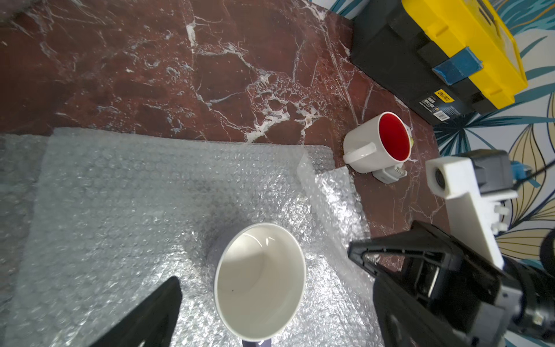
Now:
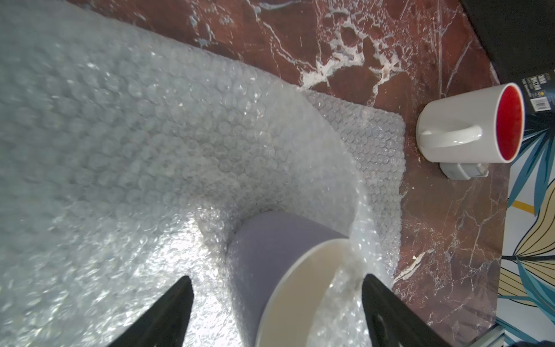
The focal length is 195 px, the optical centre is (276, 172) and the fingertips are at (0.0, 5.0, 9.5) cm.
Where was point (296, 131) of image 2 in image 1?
[247, 170]
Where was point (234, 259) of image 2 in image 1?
[210, 266]
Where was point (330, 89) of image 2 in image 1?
[268, 139]
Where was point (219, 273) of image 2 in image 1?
[202, 280]
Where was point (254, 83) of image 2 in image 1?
[212, 147]
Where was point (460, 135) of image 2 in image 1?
[362, 150]
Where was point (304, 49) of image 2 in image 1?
[244, 119]
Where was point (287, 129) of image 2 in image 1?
[240, 171]
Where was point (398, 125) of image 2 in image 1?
[325, 153]
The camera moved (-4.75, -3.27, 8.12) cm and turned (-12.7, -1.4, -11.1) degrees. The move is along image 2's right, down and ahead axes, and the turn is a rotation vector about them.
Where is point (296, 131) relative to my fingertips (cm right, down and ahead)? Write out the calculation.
Match in image 1: (247, 170)
Lens distortion: small
Without the rotation = (247, 170) rotated by (12.7, 1.4, 11.1) degrees = (256, 121)
Shift in x = 256 − 296 = -40 px
Pixels from centre = 256 − 276 = -20 px
Depth = (focal length × move right − pixels from centre × move ahead) / shift = (195 × (-4.75) − (-20) × 8.12) / (-40) = (-926.25 − (-162.4)) / (-40) = -763.85 / (-40) = 19.1 cm
Right of the camera ≈ 2.0 cm
Down from the camera ≈ -3.8 cm
From the fingertips = (right, down, depth) − fingertips = (2.0, -3.8, 19.1) − (0.0, 5.0, 9.5) = (2.0, -8.8, 9.6) cm
Is that point where the fingertips would close? no
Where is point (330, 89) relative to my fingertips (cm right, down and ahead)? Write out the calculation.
Match in image 1: (268, 139)
Lens distortion: small
Without the rotation = (268, 139) rotated by (12.7, 1.4, 11.1) degrees = (284, 92)
Shift in x = 284 − 330 = -46 px
Pixels from centre = 284 − 276 = 8 px
Depth = (focal length × move right − pixels from centre × move ahead) / shift = (195 × (-4.75) − 8 × 8.12) / (-46) = (-926.25 − 64.96) / (-46) = -991.21 / (-46) = 21.5 cm
Right of the camera ≈ 6.0 cm
Down from the camera ≈ -8.6 cm
From the fingertips = (right, down, depth) − fingertips = (6.0, -8.6, 21.5) − (0.0, 5.0, 9.5) = (6.0, -13.6, 12.0) cm
Is that point where the fingertips would close? no
